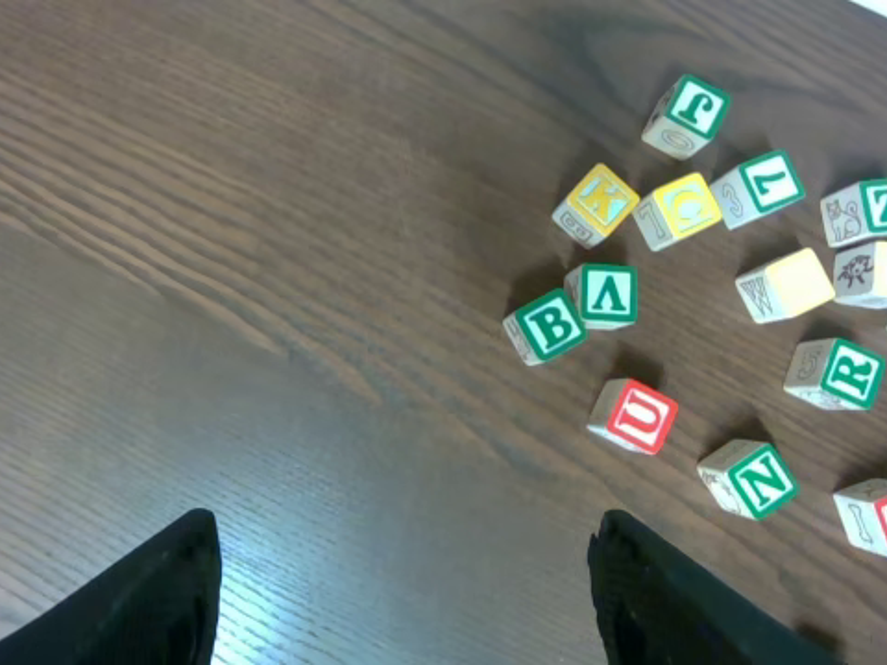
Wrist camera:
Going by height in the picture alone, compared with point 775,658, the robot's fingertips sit higher.
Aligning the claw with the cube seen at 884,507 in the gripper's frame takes 25.0 cm right and 14.3 cm down.
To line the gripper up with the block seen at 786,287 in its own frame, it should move 20.6 cm right and 4.6 cm down.
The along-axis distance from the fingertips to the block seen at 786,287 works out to 22.7 cm.
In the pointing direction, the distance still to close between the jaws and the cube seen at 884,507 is 16.6 cm.
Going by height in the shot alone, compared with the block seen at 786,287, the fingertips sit lower.
